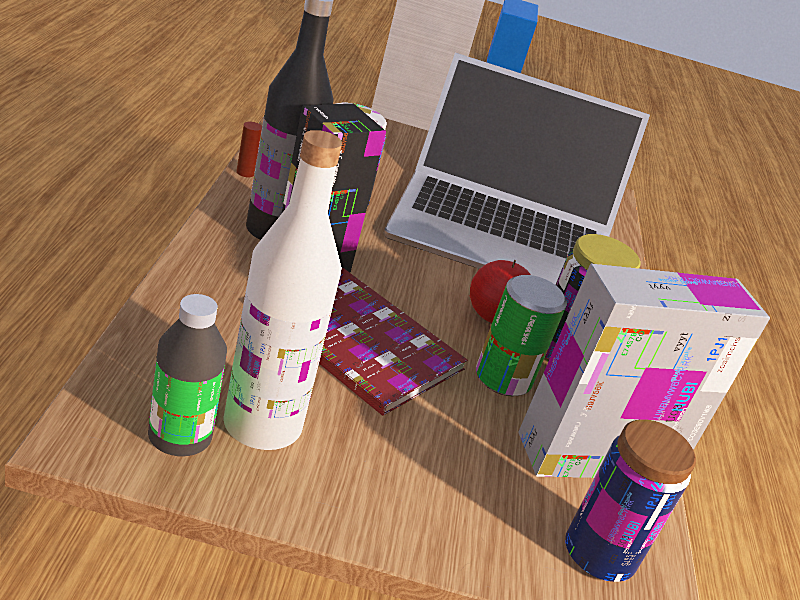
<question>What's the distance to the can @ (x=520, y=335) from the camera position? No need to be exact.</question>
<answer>Estimated at 0.95 meters.</answer>
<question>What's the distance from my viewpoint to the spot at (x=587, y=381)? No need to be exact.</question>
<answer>It's roughly 0.83 meters from the lens.</answer>
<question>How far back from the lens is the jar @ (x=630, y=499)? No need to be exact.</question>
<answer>Around 0.75 meters.</answer>
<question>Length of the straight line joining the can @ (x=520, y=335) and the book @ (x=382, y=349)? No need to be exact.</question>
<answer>About 0.15 meters, straight-line.</answer>
